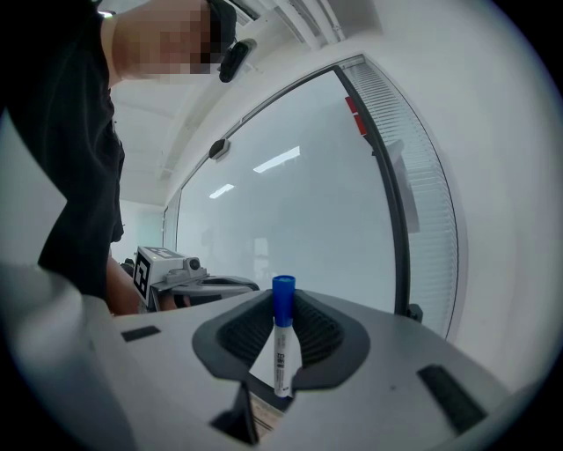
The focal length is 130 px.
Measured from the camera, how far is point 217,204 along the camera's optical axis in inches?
18.15

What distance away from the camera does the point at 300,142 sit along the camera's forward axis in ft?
0.894

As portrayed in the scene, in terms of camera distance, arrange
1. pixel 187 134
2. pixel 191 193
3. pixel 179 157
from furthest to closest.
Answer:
pixel 179 157 > pixel 187 134 > pixel 191 193

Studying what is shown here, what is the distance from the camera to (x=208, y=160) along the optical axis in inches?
23.61

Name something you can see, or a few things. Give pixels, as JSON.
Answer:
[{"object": "blue-capped whiteboard marker", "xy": [281, 345]}]

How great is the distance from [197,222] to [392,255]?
0.709 meters

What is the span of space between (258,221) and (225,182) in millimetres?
238

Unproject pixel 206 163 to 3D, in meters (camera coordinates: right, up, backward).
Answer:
(-0.402, 0.325, -0.608)

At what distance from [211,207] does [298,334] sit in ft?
1.725

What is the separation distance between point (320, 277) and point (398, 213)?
0.162 m

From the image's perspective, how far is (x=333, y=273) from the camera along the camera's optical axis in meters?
0.207

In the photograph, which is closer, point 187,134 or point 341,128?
point 341,128

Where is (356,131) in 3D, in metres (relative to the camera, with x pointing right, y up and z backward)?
(0.138, 0.174, -0.199)

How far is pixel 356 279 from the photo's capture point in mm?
184

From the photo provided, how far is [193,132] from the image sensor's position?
6.958 feet

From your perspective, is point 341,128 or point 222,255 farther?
point 222,255

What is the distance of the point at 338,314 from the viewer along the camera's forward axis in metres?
0.062

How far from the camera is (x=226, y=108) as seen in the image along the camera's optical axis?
1.341 m
